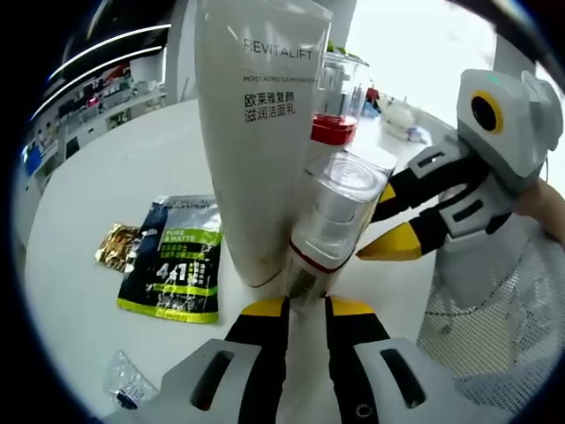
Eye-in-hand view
Give me the range from the camera to the red collar @ (333, 131). Report lengths in mm. Digits only. -> 87
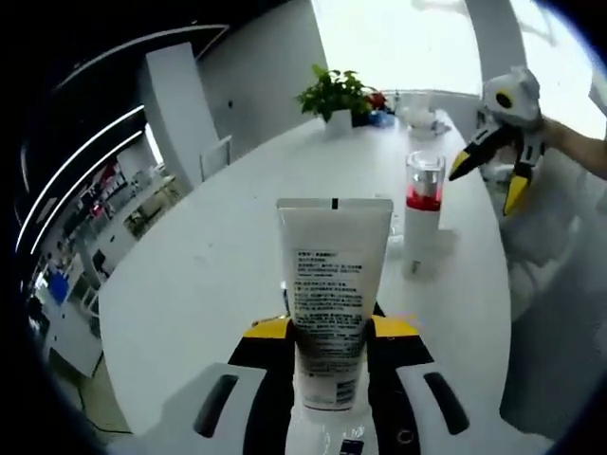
Give me the range from the camera to the surface at (343, 348). Report lengths in mm. Digits only. -> 96
